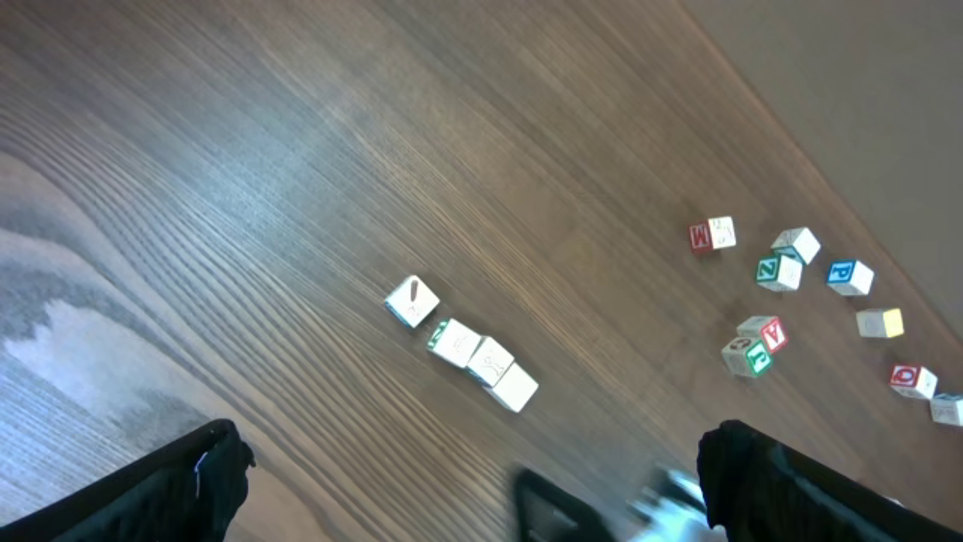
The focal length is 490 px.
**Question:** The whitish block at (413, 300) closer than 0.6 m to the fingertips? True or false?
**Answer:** true

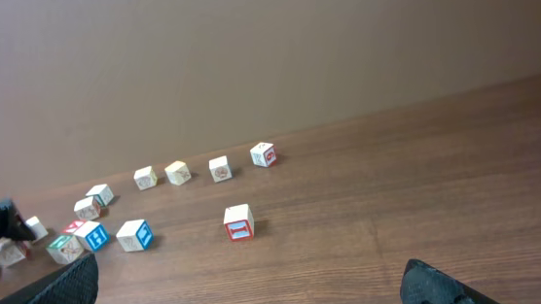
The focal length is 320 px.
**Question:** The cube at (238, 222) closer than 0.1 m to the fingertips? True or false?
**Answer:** false

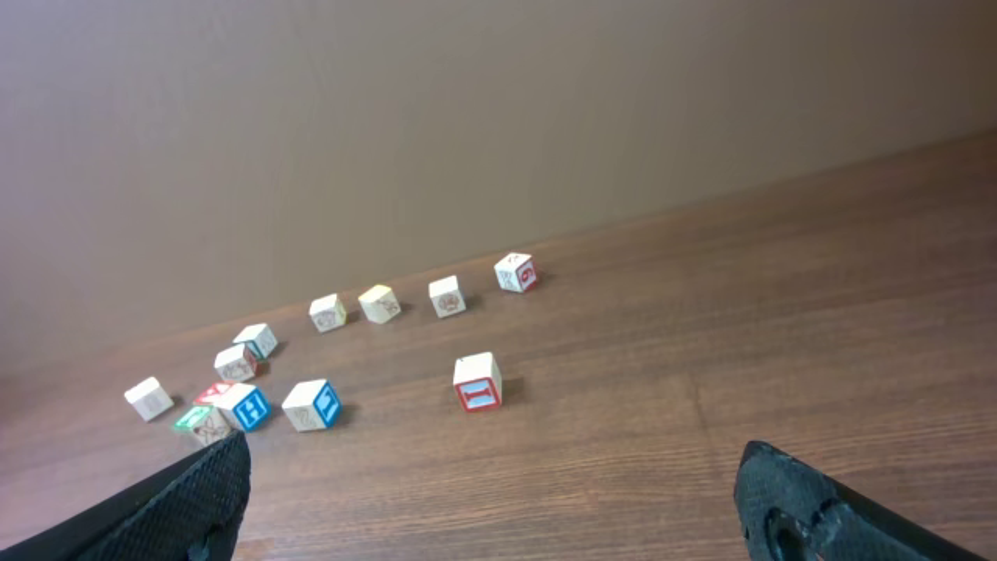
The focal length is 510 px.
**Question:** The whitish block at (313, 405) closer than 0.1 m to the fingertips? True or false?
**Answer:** false

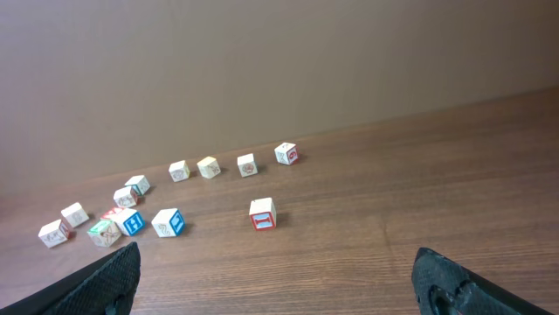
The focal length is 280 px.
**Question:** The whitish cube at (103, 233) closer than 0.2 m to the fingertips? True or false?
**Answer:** false

